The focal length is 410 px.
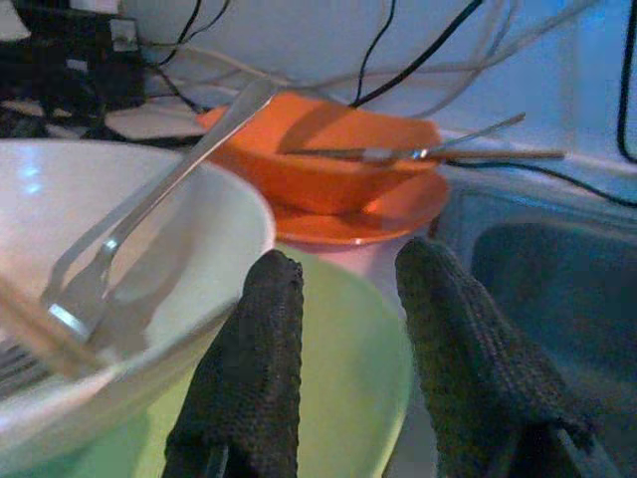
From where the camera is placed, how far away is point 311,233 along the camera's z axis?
0.282 metres

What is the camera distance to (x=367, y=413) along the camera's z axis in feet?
0.454

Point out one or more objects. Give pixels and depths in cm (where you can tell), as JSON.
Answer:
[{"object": "green plate", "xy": [343, 383]}, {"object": "fork", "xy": [150, 205], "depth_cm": 16.8}]

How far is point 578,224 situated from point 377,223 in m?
0.206

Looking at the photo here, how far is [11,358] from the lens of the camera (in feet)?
0.484

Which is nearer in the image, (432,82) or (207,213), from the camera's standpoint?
(207,213)

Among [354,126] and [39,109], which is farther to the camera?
[39,109]

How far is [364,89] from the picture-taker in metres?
0.449

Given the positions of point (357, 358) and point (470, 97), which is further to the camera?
point (470, 97)

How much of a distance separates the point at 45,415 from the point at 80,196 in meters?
0.128

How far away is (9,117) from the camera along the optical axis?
1.166 ft

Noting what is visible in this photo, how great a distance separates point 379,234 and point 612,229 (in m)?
0.239

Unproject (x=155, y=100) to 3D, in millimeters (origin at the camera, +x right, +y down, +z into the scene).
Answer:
(-222, -187, 533)

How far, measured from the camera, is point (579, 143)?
1.340 feet

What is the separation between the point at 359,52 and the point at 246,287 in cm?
41.7

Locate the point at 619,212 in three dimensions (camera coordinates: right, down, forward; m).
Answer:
(0.299, -0.027, 0.397)

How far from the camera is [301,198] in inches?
11.35

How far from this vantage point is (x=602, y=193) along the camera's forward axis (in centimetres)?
41.0
